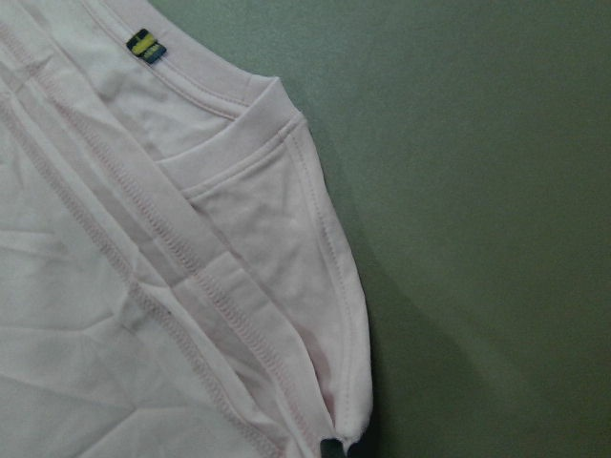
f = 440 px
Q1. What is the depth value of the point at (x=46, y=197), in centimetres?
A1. Looks like 19.3 centimetres.

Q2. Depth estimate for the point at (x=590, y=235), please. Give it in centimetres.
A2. I'd say 17.4 centimetres.

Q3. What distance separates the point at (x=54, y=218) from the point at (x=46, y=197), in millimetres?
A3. Roughly 10 millimetres.

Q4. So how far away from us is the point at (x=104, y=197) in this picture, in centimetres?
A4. It's roughly 19.0 centimetres from the lens.

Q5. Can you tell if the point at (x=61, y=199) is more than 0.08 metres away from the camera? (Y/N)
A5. Y.

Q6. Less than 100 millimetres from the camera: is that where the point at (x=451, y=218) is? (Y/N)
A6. N.

